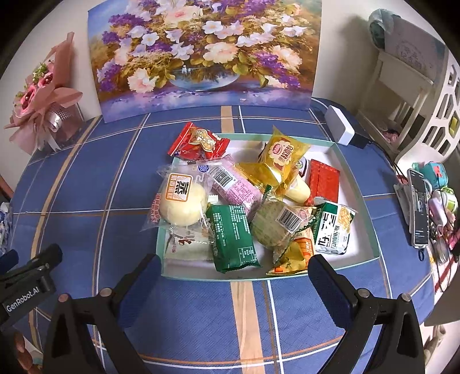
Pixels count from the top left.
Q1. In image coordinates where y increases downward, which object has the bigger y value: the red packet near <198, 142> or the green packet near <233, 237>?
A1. The green packet.

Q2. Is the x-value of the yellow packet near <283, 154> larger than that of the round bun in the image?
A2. Yes.

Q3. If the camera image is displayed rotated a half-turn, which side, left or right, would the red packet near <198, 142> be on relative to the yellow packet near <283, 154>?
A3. Right.

